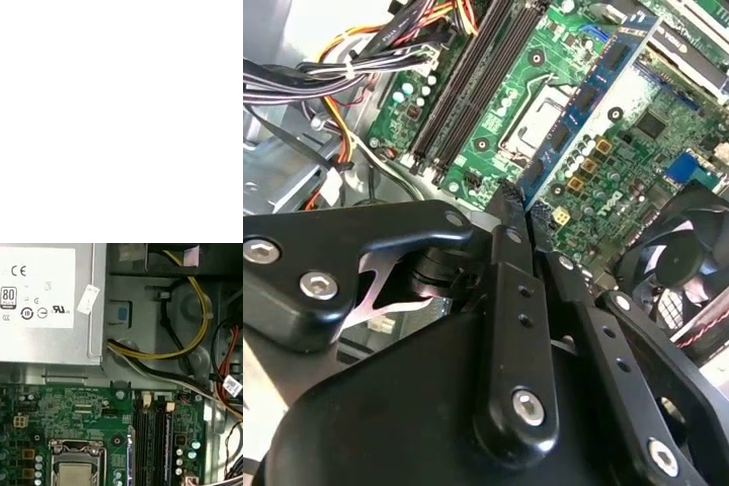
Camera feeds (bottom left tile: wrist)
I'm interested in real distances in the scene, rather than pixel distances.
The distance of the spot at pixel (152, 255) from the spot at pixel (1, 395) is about 0.20 m.
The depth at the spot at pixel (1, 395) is 0.33 m.
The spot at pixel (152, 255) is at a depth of 0.20 m.
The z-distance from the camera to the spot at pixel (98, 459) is 0.32 m.
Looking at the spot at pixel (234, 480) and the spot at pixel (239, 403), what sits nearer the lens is the spot at pixel (234, 480).
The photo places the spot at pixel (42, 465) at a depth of 0.32 m.
